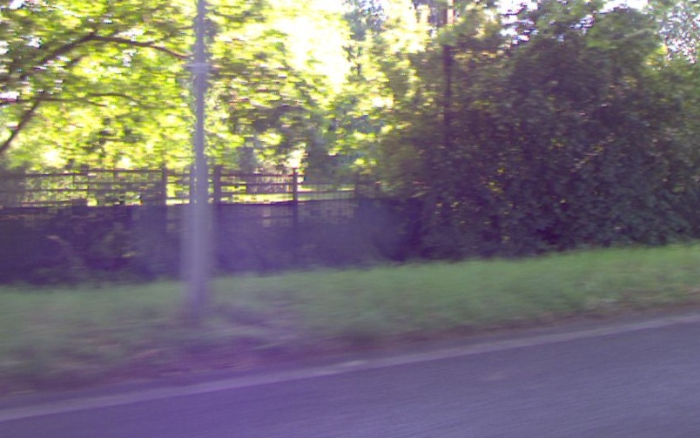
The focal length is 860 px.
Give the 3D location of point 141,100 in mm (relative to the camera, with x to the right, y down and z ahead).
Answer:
(-3985, -2166, 15992)

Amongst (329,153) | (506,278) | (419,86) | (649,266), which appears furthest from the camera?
(419,86)

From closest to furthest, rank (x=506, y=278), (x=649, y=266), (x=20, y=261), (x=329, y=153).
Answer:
(x=506, y=278) → (x=649, y=266) → (x=20, y=261) → (x=329, y=153)

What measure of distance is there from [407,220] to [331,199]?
1.80 m

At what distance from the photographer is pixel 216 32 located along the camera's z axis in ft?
43.5

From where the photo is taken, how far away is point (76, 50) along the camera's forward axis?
53.8ft

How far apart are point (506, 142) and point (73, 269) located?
848 cm

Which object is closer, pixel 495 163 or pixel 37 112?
pixel 495 163

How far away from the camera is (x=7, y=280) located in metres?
12.5

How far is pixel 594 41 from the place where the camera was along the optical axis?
15656 millimetres

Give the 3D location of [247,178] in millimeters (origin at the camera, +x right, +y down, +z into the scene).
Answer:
(-1873, -705, 15541)

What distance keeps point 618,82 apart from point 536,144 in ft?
6.69

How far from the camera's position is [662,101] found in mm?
17469

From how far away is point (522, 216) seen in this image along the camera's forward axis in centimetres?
1739

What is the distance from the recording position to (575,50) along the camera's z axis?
1605cm

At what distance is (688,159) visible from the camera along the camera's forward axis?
21770mm

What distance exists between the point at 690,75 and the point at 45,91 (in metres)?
13.4

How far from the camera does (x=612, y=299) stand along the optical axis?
7237mm

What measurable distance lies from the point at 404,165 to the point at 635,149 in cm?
481

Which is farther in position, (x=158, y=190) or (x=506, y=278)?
(x=158, y=190)

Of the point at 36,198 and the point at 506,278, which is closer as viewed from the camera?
the point at 506,278

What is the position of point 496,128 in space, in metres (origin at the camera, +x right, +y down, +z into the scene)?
(2.88, -1.74, 17.09)

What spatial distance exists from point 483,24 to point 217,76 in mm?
5696
